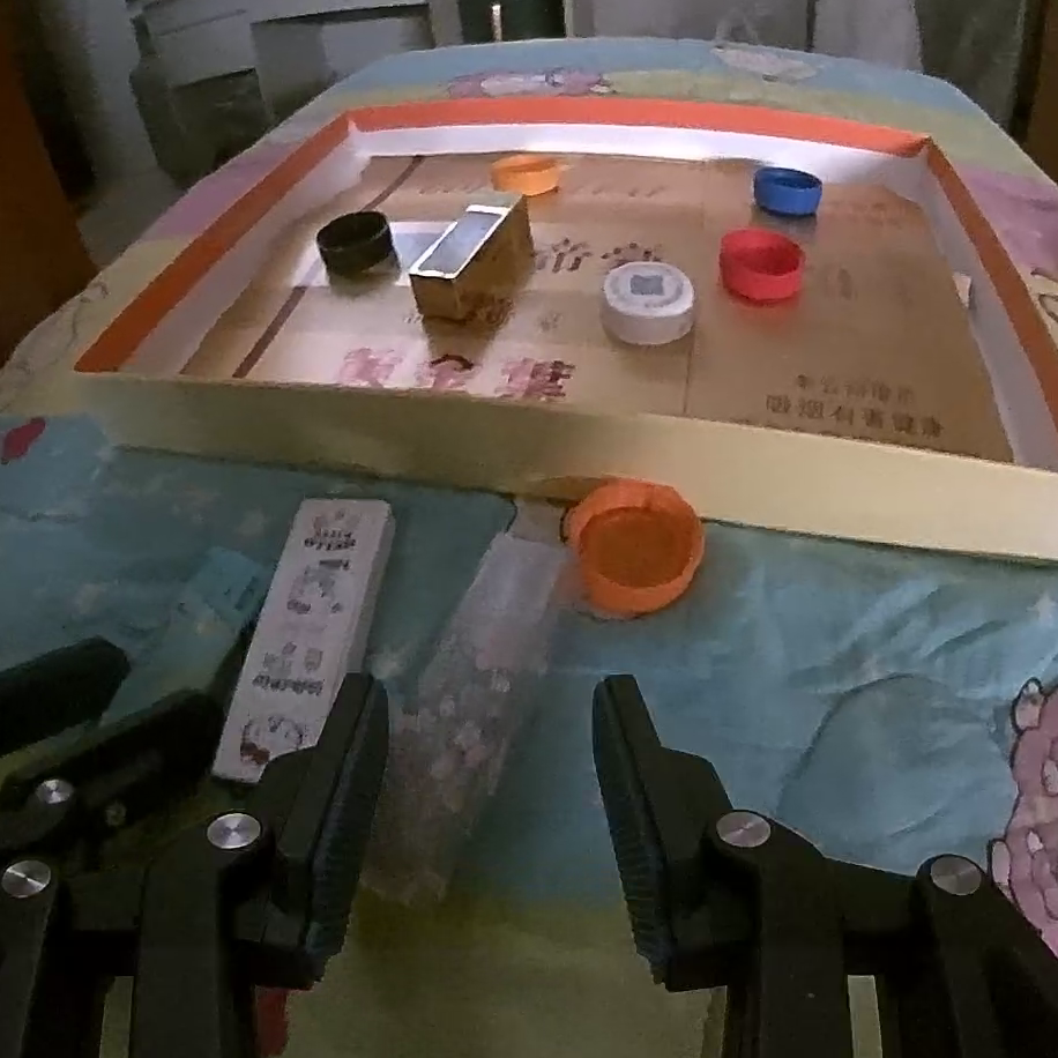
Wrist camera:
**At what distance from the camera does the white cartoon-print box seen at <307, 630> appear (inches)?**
about 6 in

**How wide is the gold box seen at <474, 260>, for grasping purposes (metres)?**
about 0.03 m

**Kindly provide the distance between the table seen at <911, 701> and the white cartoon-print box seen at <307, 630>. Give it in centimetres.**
about 14 cm

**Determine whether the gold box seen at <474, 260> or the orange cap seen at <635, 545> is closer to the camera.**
the orange cap

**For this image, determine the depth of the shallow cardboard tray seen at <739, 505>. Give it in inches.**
about 6 in

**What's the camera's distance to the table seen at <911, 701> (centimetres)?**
about 13 cm

